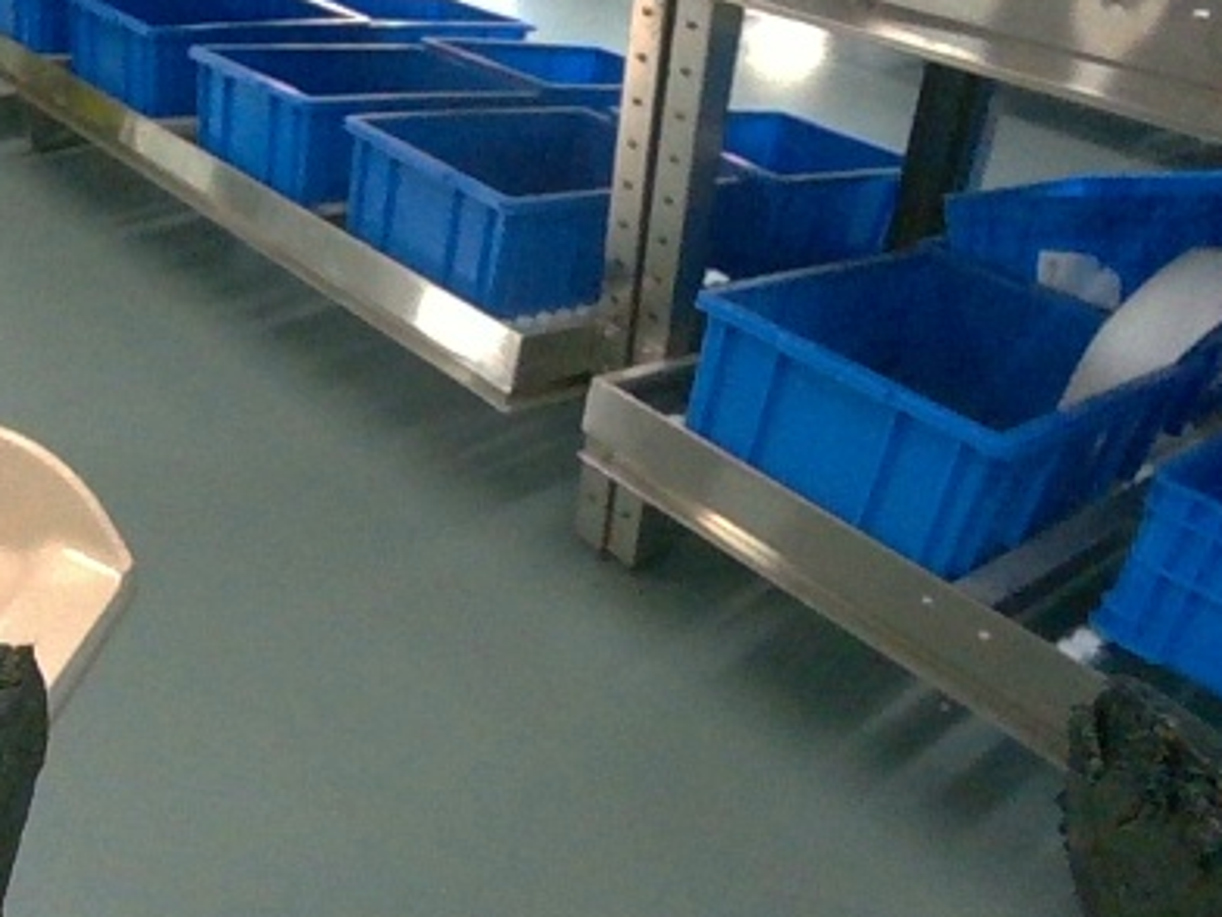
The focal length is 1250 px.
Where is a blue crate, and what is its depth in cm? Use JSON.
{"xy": [952, 453], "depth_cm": 112.4}
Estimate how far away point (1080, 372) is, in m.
1.429
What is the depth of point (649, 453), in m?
1.431
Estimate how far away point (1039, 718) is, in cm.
108.9
